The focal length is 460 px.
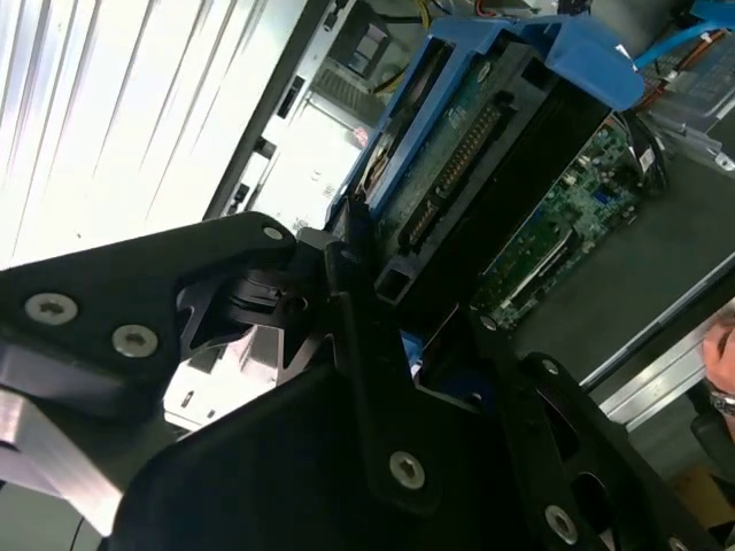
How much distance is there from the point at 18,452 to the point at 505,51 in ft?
0.425

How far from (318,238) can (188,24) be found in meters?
0.383

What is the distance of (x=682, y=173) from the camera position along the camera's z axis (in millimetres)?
427

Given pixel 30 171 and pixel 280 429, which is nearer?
pixel 280 429

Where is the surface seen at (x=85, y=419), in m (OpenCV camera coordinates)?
(-0.039, 0.021, 0.063)

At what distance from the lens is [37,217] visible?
0.505 meters

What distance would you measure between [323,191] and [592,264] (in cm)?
31.8

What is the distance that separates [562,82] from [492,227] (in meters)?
0.036

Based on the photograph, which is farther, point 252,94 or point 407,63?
point 252,94

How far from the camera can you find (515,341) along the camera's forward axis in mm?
528

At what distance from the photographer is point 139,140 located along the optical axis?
0.459 meters

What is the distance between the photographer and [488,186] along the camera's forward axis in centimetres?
10.9

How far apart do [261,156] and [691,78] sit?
1.050ft

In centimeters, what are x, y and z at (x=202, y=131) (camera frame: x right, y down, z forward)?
(-16.2, -14.2, 45.3)

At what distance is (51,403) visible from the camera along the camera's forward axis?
6.3 cm

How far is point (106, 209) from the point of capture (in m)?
0.498

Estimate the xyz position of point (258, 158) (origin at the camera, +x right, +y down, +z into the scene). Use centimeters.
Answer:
(-6.8, -7.4, 29.3)

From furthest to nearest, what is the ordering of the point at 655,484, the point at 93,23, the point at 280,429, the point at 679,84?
the point at 93,23, the point at 679,84, the point at 655,484, the point at 280,429

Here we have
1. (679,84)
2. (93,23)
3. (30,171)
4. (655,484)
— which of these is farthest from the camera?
(30,171)

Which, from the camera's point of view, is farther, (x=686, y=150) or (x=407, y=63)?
(x=407, y=63)

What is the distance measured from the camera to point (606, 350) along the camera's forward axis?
1.262 feet

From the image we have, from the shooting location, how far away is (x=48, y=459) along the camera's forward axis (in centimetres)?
6.4
